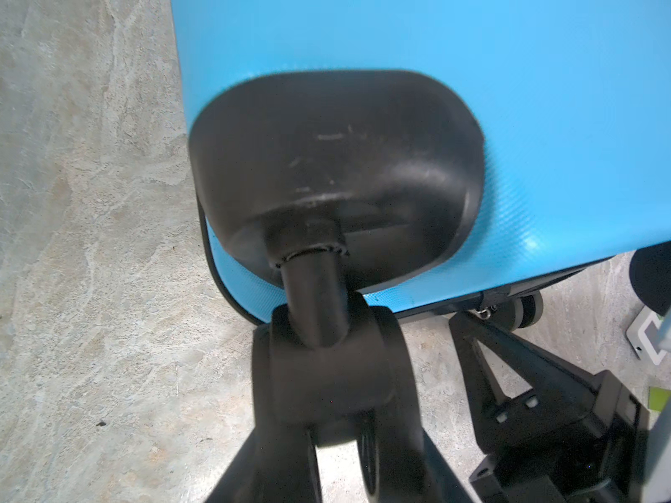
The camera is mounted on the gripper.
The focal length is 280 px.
<question>Is the surface at x=99, y=360 out past 10 cm from the camera?</question>
<answer>yep</answer>
<question>Could you estimate how far the surface at x=569, y=440 is from the camera? Use cm. A rough figure will do.</question>
<answer>Approximately 14 cm.</answer>
<question>How far does the surface at x=5, y=308 sit from the surface at x=624, y=203? Use cm. A rough figure will do.</question>
<answer>Around 36 cm, point to point.</answer>
<question>Depth of the surface at x=573, y=478 from the viewer? Use cm. A rough figure will do.</question>
<answer>Its depth is about 14 cm.</answer>
<question>What's the distance from my viewpoint to the surface at x=40, y=149? Use cm. A rough figure will do.</question>
<answer>I'd say 24 cm.</answer>
<question>Need to know how much deeper the surface at x=5, y=308 is than the surface at x=624, y=203. Use cm. A rough figure will do.</question>
<answer>14 cm more distance.</answer>
<question>What's the camera depth reading for the surface at x=647, y=361? Use cm. A rough figure will do.</question>
<answer>It's roughly 42 cm from the lens.</answer>
<question>How far is it from the surface at x=40, y=149 over to the surface at x=569, y=440? Use cm. A rough figure will do.</question>
<answer>Somewhere around 42 cm.</answer>
